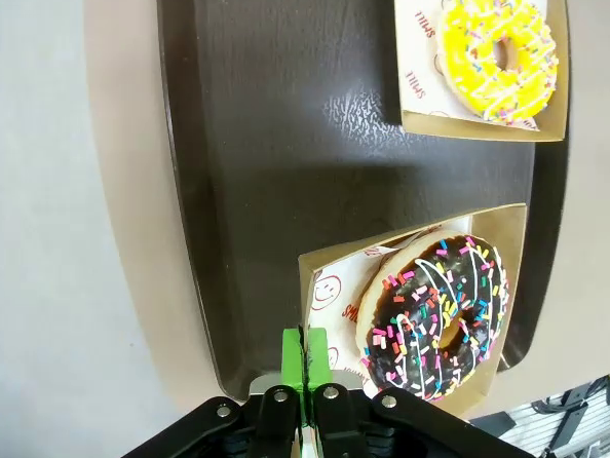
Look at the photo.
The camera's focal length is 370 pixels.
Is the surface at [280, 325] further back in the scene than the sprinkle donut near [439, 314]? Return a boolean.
True
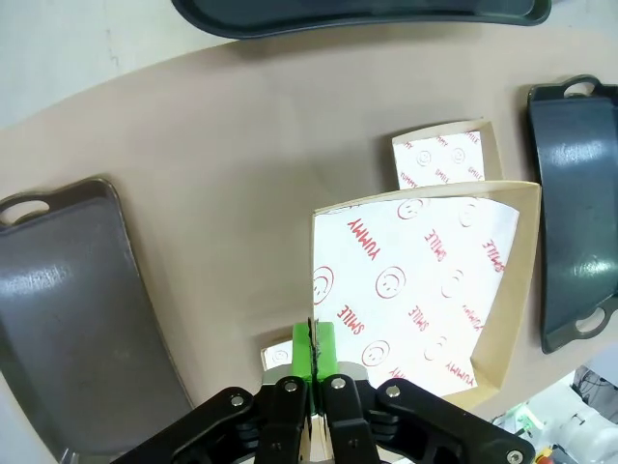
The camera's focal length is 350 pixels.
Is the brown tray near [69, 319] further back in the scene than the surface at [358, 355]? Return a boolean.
True
